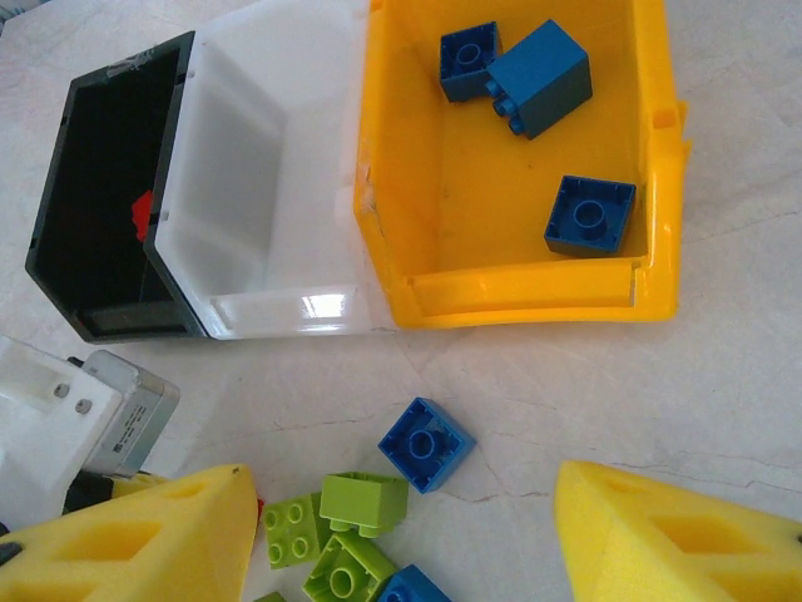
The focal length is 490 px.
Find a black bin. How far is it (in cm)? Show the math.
Position in the image: (75, 213)
Edges: (104, 67), (120, 340)
Size in pixels = √((120 - 104)² + (340 - 67)²) = 273 px
Physical size ≈ 18.1 cm
Distance = focal length · physical size / size in pixels = 490 · 18.1 / 273 = 32.5 cm
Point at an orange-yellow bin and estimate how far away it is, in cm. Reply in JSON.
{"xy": [426, 188], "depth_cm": 25.6}
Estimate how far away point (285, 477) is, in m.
0.282
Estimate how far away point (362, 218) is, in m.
0.206
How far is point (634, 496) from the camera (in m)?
0.074
